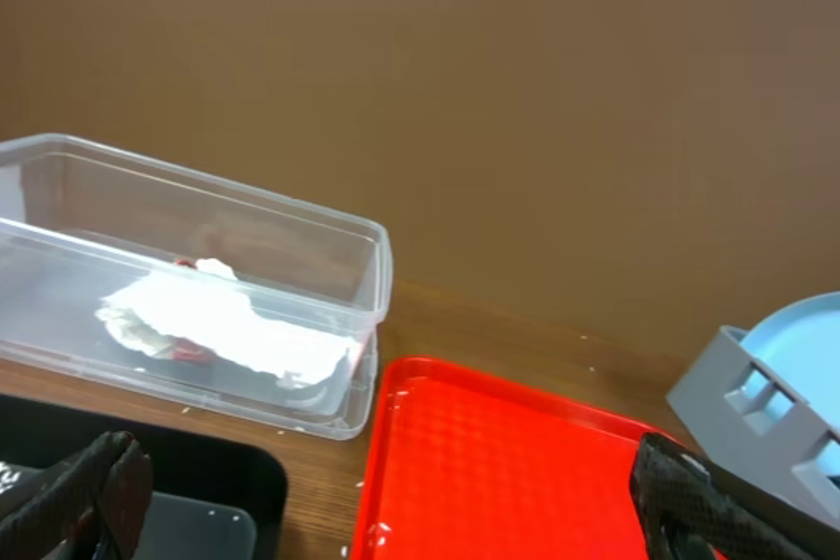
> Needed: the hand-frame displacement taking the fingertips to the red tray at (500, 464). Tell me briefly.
8.5 cm to the right, 22.9 cm down and 21.9 cm forward, gripper frame.
